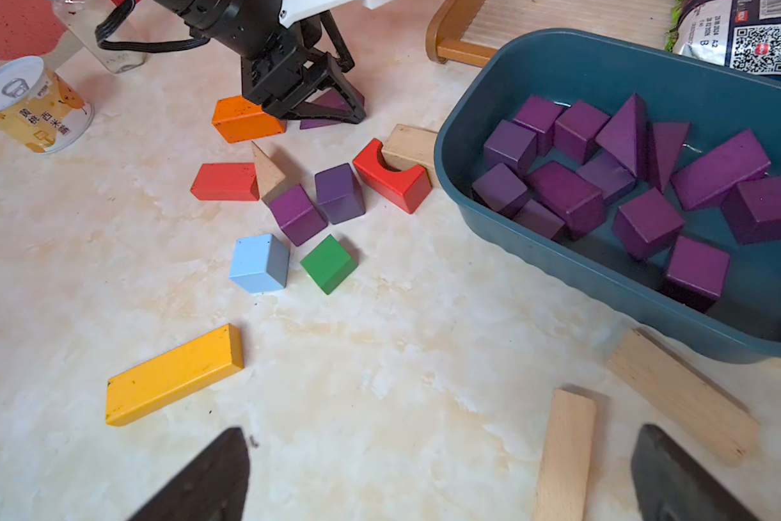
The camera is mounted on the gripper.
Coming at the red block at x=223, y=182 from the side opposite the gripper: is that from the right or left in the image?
left
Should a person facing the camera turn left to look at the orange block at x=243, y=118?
no
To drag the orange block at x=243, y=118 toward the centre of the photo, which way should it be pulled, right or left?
right
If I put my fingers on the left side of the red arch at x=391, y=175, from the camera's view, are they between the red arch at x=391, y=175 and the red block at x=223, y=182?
yes
